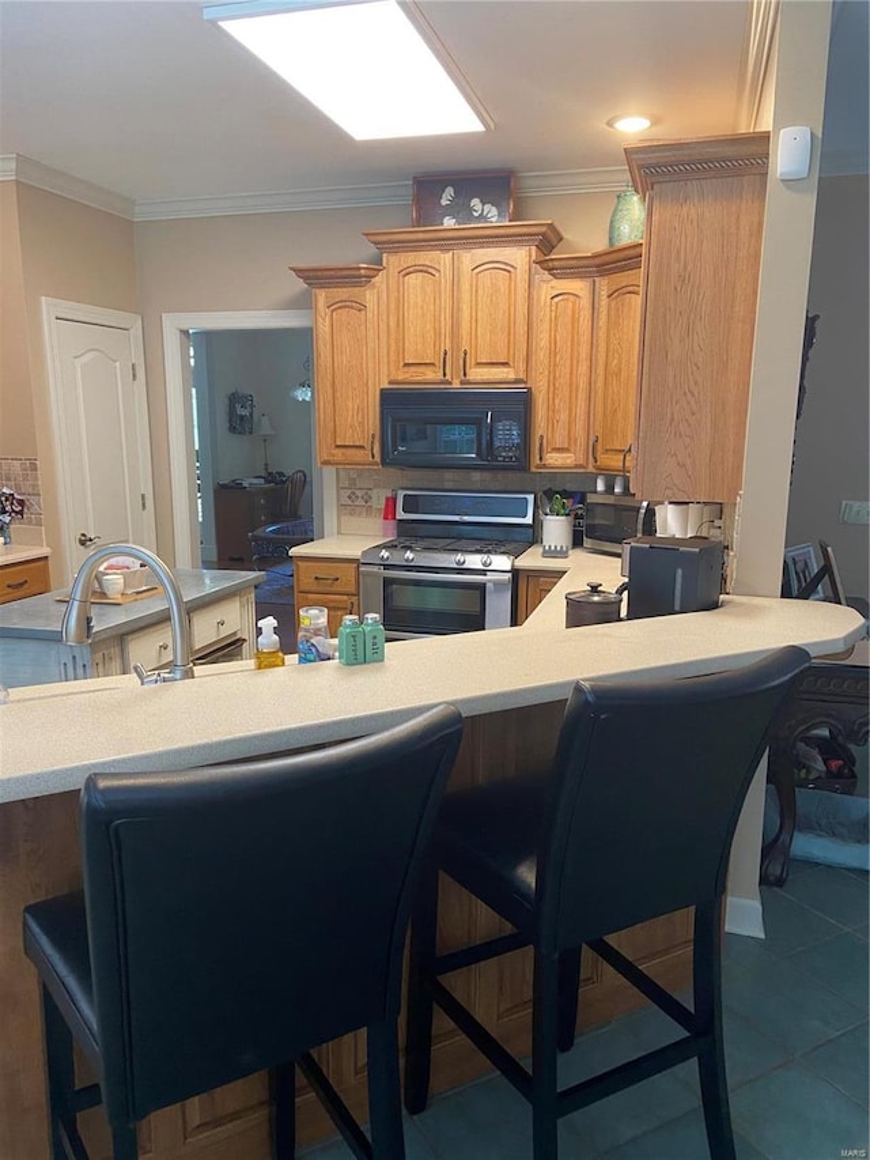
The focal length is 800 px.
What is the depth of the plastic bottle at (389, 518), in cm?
442.2
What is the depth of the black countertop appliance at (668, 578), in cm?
206.6
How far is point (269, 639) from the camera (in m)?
1.578
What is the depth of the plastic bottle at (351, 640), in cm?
154.5
